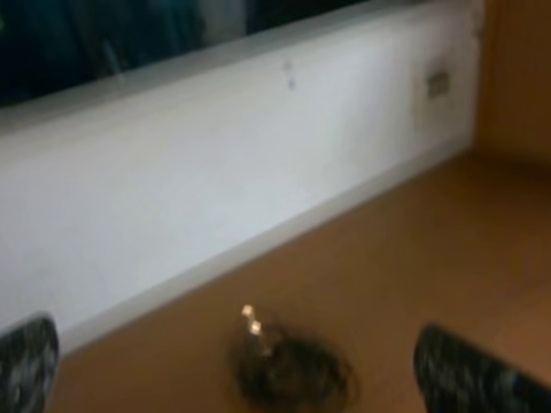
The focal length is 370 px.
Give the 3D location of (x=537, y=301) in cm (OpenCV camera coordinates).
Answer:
(39.6, 14.4, 59.5)

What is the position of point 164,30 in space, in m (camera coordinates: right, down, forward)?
(-0.186, -0.296, 0.610)

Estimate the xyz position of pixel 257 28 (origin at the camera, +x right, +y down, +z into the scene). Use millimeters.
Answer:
(-35, -336, 701)

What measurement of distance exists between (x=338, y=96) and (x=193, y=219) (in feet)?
1.293

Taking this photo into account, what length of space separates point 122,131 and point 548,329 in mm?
694

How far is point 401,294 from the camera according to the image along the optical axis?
0.639 metres

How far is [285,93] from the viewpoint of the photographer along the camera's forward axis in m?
0.720

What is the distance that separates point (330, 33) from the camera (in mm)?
724

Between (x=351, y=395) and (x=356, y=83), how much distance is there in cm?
60.2

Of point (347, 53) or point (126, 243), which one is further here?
point (347, 53)

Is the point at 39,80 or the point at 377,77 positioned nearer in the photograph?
the point at 39,80

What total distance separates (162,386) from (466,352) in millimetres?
561

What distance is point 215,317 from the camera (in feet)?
2.111

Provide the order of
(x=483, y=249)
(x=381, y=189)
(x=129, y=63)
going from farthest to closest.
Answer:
(x=381, y=189) → (x=483, y=249) → (x=129, y=63)

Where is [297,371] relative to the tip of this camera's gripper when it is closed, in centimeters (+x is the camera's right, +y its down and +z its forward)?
(4.0, 20.4, 44.6)

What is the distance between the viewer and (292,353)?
0.565 metres

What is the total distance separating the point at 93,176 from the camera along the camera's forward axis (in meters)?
0.577

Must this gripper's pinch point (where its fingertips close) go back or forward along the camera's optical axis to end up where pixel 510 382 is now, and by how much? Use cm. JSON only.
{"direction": "back", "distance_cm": 2.5}

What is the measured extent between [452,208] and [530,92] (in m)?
0.376

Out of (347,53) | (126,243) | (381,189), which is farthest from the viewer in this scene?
(381,189)

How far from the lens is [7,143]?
19.44 inches

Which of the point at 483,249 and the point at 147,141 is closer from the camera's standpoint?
the point at 147,141

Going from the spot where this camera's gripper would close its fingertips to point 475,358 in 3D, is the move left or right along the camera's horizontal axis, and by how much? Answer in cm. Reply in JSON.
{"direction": "right", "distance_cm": 4.9}

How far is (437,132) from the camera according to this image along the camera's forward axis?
1030 mm

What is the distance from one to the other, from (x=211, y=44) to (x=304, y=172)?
0.325 m

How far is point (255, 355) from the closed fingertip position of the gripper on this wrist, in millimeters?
514

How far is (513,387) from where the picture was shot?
0.225 feet
